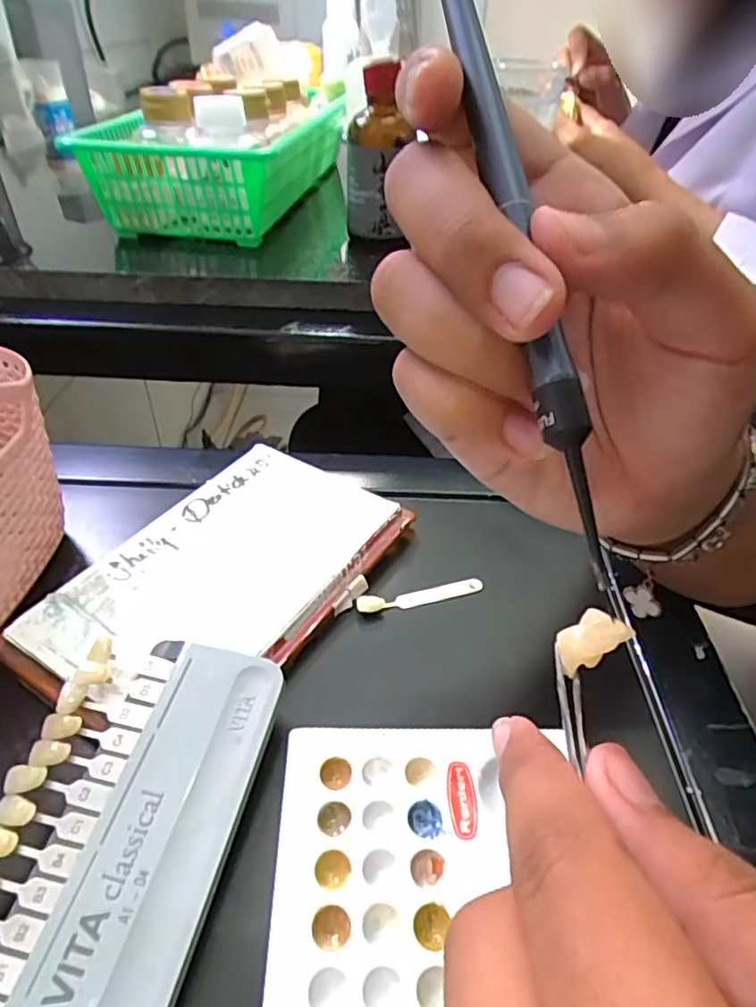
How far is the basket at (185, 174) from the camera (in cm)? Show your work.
Opposite edges: (58, 147), (343, 126)
Actual span ≈ 21.2 cm
Apparent span = √((343 − 58)² + (147 − 126)²) = 286 px
Focal length ≈ 610 px
Distance = focal length × actual span ÷ apparent span = 610 × 21.2 ÷ 286 = 45.2 cm
